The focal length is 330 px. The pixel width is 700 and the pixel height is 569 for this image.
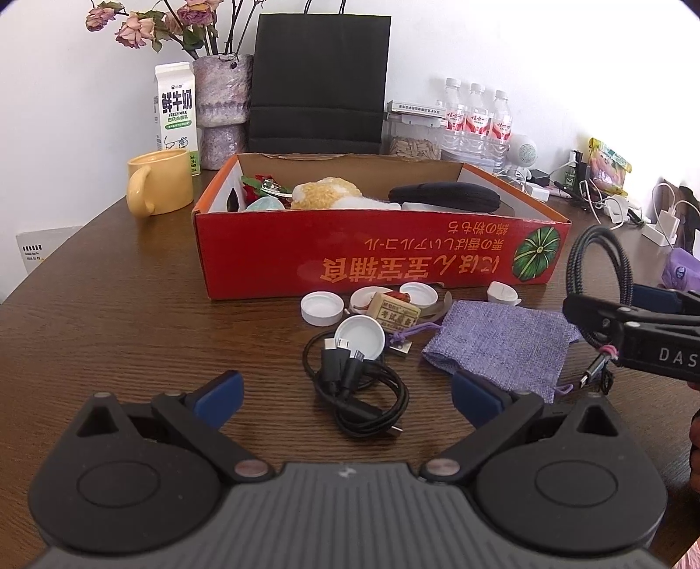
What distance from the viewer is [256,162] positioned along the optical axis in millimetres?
386

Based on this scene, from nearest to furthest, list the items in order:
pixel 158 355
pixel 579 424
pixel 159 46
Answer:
pixel 579 424 → pixel 158 355 → pixel 159 46

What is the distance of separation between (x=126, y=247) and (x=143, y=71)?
577 mm

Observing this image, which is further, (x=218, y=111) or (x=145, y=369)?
(x=218, y=111)

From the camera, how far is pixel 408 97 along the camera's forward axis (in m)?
0.629

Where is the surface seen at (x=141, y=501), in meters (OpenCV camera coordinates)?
(-0.038, 0.038, 0.042)

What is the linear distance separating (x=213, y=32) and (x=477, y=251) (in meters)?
0.580

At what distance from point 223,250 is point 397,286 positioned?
0.444 feet

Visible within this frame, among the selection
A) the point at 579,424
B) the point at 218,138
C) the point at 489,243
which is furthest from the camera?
the point at 218,138

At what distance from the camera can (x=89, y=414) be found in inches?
2.57

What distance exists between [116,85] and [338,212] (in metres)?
0.800

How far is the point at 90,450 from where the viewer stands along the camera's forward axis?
0.167 ft

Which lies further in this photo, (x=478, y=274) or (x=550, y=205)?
(x=550, y=205)

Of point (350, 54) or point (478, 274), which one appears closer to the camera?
point (478, 274)

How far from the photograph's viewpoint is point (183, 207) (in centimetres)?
40.6

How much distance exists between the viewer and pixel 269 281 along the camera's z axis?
0.764ft

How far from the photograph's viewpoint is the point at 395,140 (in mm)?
582

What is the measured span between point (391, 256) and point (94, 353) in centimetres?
23.1

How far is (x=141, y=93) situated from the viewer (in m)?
0.558

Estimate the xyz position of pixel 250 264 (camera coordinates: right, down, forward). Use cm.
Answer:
(-6.8, -2.0, 22.1)

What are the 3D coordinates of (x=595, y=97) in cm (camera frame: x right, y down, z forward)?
(69.6, -55.0, 59.3)

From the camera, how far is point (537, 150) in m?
0.696

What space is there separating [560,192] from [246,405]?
868 millimetres
